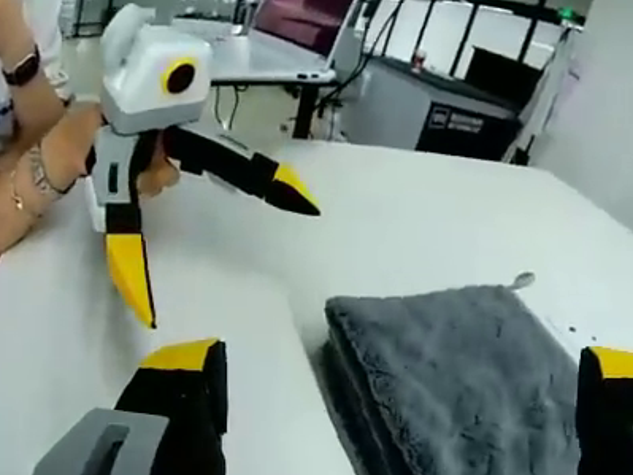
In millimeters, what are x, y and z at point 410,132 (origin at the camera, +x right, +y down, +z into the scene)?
(615, -701, 2106)

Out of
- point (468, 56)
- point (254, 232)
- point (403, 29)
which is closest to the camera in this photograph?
point (254, 232)

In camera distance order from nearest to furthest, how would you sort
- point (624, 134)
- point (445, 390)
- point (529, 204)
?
point (445, 390) < point (529, 204) < point (624, 134)

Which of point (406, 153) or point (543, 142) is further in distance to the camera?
point (543, 142)

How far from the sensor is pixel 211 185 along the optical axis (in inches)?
15.81

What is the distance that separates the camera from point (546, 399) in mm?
169

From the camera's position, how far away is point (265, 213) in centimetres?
38.0

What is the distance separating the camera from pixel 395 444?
151 mm

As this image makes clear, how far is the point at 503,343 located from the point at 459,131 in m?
2.23

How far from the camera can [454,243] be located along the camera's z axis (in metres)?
0.40

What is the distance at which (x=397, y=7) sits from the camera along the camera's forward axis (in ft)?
15.14

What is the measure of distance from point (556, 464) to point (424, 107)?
7.018ft

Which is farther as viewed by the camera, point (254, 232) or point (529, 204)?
point (529, 204)

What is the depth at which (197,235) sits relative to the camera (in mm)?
324

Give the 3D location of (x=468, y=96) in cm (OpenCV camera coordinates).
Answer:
(101.3, -96.2, 196.6)

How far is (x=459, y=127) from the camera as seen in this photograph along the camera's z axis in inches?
81.87

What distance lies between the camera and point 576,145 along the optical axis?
1.86 metres

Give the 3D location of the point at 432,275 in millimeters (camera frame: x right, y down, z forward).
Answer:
(123, 43, 345)

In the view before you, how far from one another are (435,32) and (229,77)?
15.790ft

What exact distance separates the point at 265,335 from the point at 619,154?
257.9 cm

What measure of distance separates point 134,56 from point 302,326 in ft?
0.75

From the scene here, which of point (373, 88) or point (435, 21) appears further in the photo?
point (435, 21)

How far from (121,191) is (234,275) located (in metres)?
0.14
